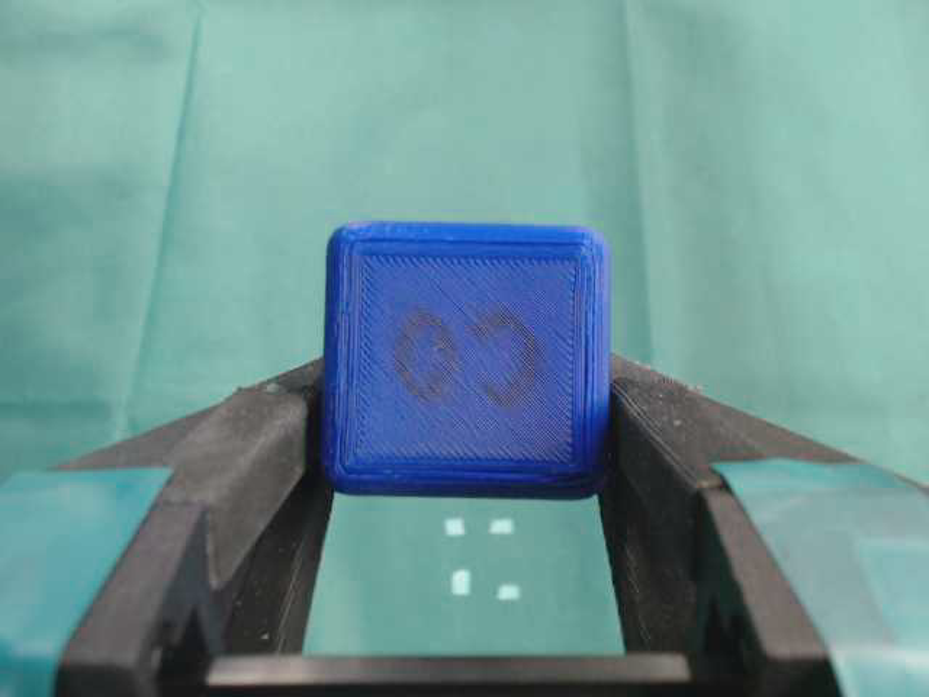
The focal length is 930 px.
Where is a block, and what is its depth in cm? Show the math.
Location: (469, 330)
Endpoints: (326, 356), (609, 363)
Apparent span = sqrt((609 - 326)**2 + (363 - 356)**2) = 283 px
Real span ~ 4.2 cm
Distance from the camera = focal length * real span / apparent span = 930 * 4.2 / 283 = 13.8 cm
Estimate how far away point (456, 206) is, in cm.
45.7
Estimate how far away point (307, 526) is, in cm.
14.2
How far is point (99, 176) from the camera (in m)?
0.465
